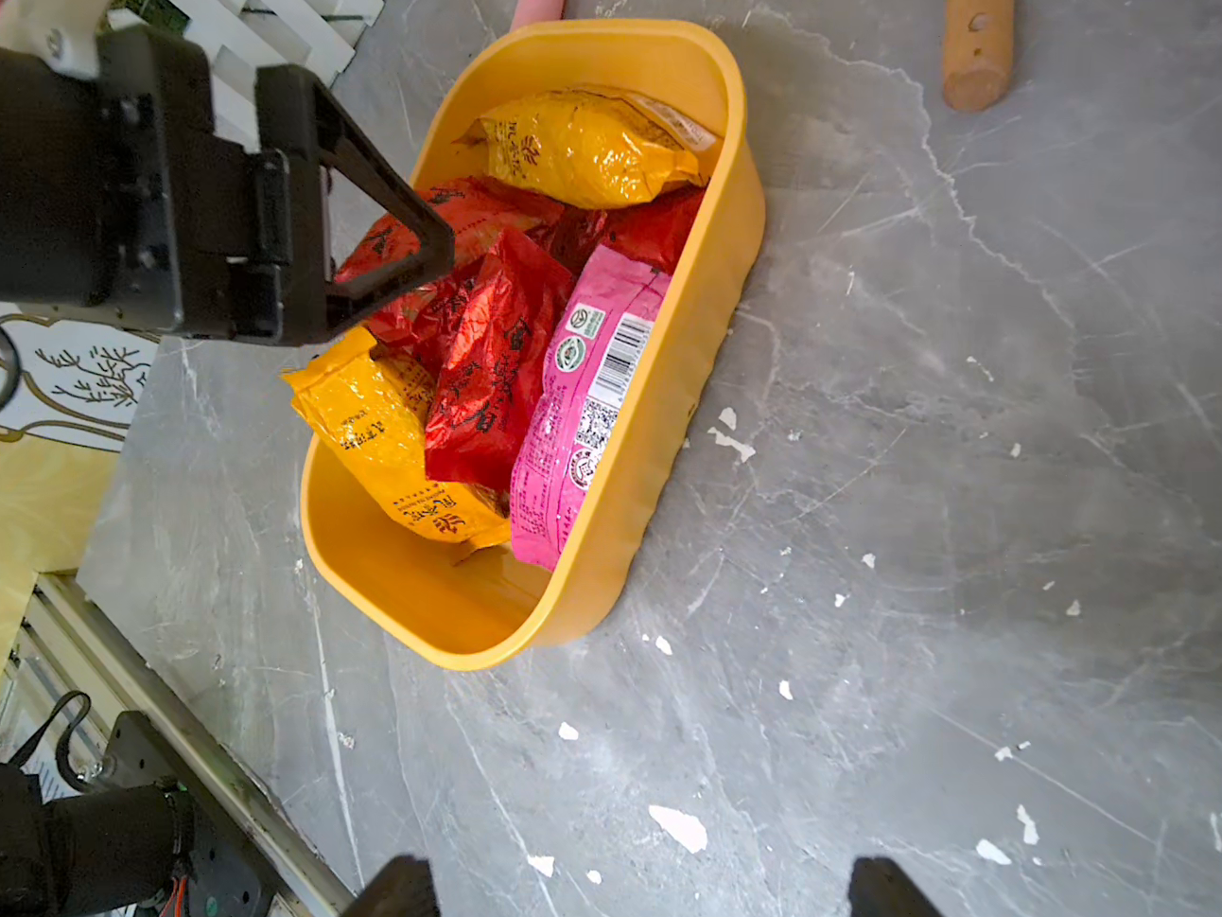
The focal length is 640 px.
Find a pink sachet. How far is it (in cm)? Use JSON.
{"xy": [594, 348], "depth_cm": 25.0}
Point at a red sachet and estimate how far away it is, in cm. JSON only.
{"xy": [487, 392], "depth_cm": 26.2}
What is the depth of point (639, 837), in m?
0.265
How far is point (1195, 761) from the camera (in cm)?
18.7
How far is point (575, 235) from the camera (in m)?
0.297
